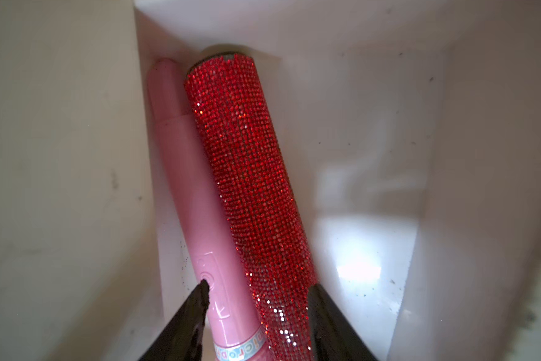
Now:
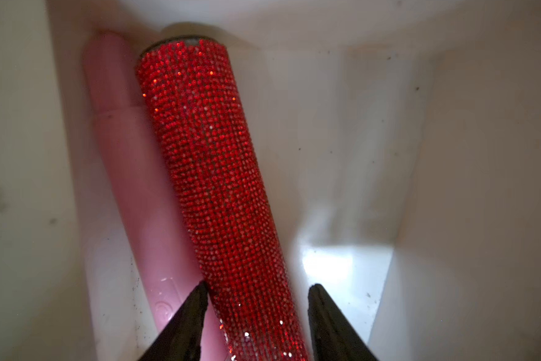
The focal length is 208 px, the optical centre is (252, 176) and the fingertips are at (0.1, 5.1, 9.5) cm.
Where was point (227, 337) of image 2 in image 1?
[259, 311]
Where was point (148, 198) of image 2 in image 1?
[194, 188]
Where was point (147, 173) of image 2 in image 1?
[192, 167]
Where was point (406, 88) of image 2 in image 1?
[419, 80]
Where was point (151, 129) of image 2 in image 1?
[195, 132]
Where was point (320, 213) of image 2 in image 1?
[340, 198]
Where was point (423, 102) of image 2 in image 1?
[436, 92]
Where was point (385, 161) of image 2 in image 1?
[401, 149]
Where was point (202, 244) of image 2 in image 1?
[234, 221]
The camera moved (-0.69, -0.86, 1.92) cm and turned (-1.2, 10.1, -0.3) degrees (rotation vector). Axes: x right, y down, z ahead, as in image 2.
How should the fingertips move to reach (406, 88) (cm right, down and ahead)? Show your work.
Match in image 1: (419, 80)
Lens distortion: small
With the camera's turn undone = (419, 80) rotated by (1.2, -10.1, 0.3) degrees = (367, 87)
Disparity in x = 367 - 406 = -39 px
Pixels from centre = 367 - 252 = 115 px
Depth = (focal length · move right - pixels from centre · move ahead) / disparity = (208 · (-0.69) - 115 · 1.92) / (-39) = (-143.52 - 220.8) / (-39) = -364.32 / (-39) = 9.3 cm
Right of the camera ≈ 6.9 cm
Down from the camera ≈ -3.7 cm
Offset = (right, down, depth) - fingertips = (6.9, -3.7, 9.3) - (0.1, 5.1, 9.5) = (6.8, -8.8, -0.2) cm
Would closing now pinch that exact spot? no
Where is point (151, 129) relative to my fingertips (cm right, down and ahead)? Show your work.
Match in image 1: (195, 132)
Lens distortion: small
With the camera's turn undone = (195, 132) rotated by (1.2, -10.1, 0.3) degrees = (153, 124)
Disparity in y = 124 - 129 = -5 px, too small to triangulate
Depth ≈ 9.6 cm
Right of the camera = (x - centre x) · depth / focal length = (151 - 252) · 9.6 / 208 = -4.7 cm
Down from the camera = (y - centre y) · depth / focal length = (129 - 176) · 9.6 / 208 = -2.2 cm
Offset = (right, down, depth) - fingertips = (-4.7, -2.2, 9.6) - (0.1, 5.1, 9.5) = (-4.8, -7.3, 0.1) cm
Would closing now pinch that exact spot? no
